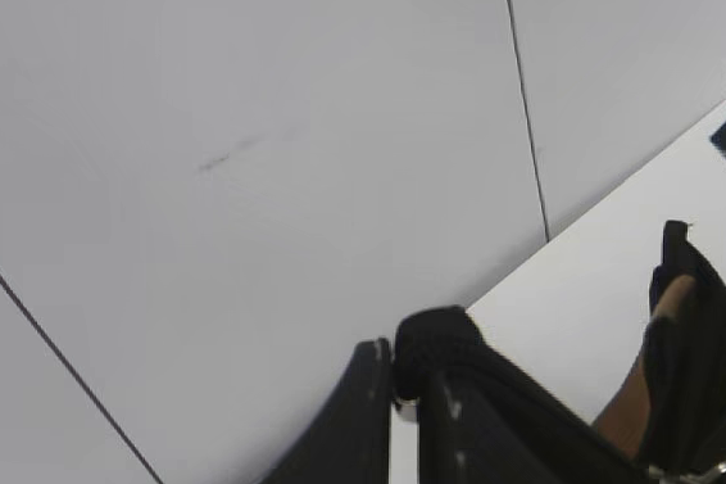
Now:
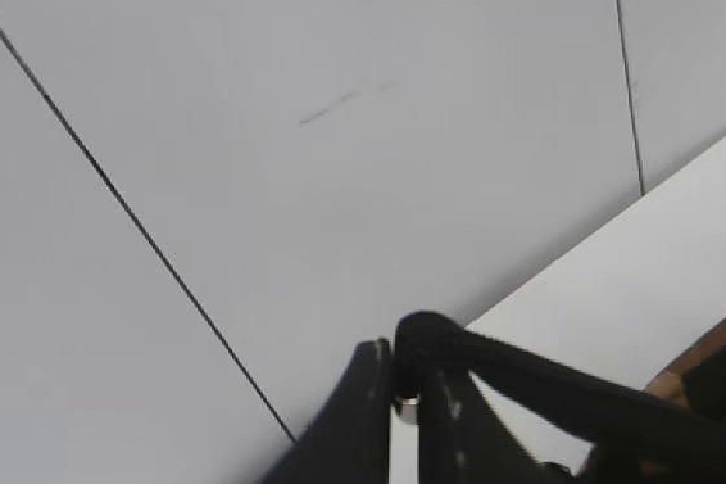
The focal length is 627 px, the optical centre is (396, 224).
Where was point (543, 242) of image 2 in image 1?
[455, 290]
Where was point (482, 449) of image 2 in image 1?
on the gripper
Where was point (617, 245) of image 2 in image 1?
[527, 291]
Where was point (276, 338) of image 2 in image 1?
[171, 410]
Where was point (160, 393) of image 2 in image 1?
[35, 483]
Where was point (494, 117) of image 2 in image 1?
[400, 167]
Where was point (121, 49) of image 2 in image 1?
out of view
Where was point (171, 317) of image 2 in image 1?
[45, 396]
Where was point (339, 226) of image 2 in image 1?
[240, 284]
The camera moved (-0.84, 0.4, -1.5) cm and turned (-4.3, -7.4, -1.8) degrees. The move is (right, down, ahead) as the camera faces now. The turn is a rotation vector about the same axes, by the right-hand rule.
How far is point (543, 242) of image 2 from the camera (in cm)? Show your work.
In image 1: (455, 290)
Lens distortion: small
Without the rotation = (455, 290) rotated by (4.3, 7.4, 1.8) degrees = (536, 247)
Shift in x = 536 − 543 = -7 px, too small to triangulate
Depth ≈ 53.6 cm
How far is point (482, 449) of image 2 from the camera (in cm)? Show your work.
In image 1: it moves with the camera, so can't triangulate
Depth ≈ 8.1 cm
